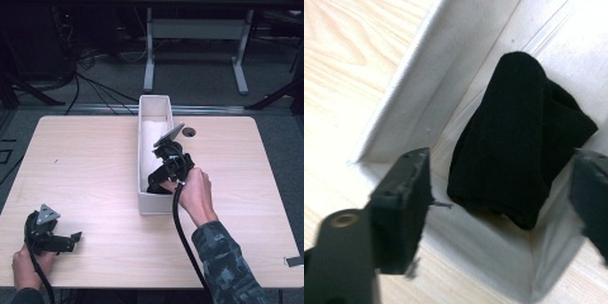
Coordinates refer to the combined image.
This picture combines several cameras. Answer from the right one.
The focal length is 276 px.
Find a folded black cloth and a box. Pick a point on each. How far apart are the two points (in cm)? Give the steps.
Folded black cloth: pixel (519, 152), depth ≈ 14.1 cm
Box: pixel (399, 108), depth ≈ 13.0 cm
Offset in the image plane ≈ 6.2 cm
Depth offset = 14.1 − 13.0 = 1.1 cm
Straight-line distance = √(offset in the image plane² + depth offset²) = √(6.2² + 1.1²) = 6.3 cm
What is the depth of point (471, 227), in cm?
13.4
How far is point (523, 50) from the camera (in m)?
0.20
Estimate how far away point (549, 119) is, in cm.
16.4
